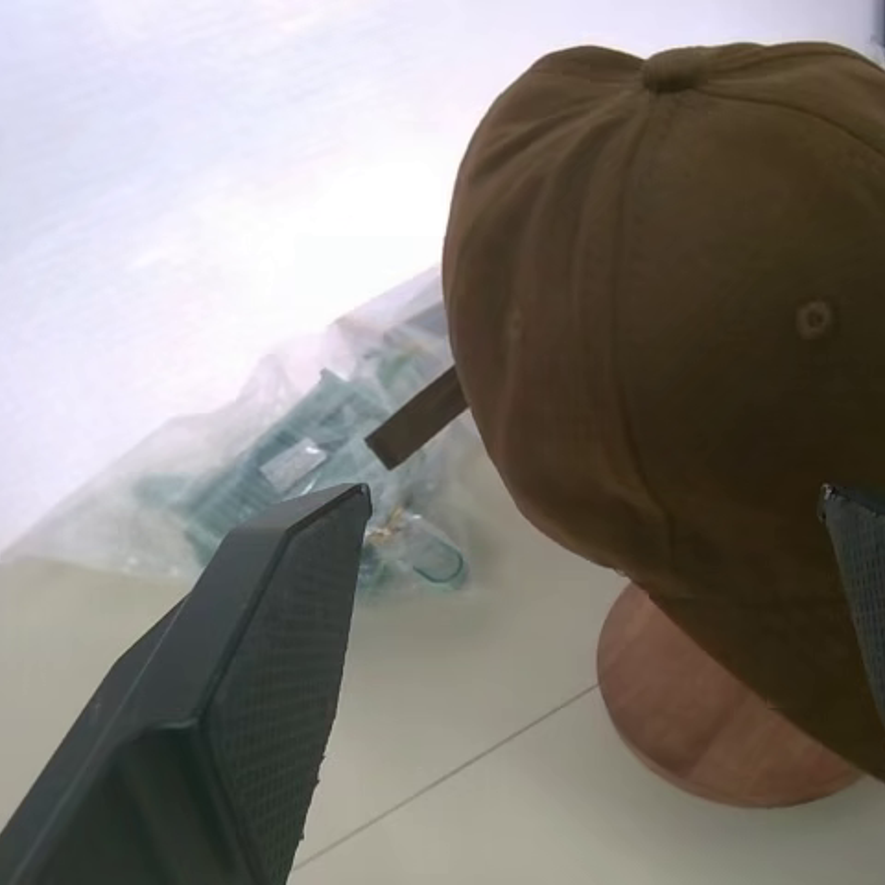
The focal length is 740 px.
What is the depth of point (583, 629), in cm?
37.9
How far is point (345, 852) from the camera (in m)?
0.316
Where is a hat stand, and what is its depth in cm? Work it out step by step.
Position in the image: (714, 710)
Edge pixels: (600, 642), (795, 802)
Apparent span = √((795 - 600)² + (802 - 642)²) = 252 px
Real span ≈ 11.0 cm
Depth = focal length × real span / apparent span = 740 × 11.0 / 252 = 32.3 cm
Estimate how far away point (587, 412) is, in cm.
15.0
